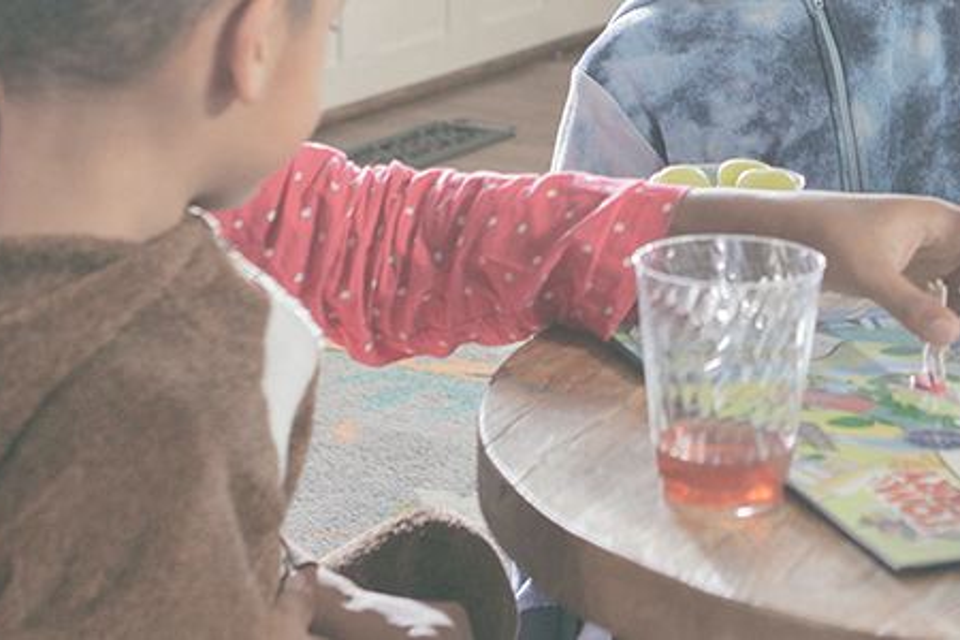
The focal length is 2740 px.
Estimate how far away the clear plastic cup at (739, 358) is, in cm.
122.6
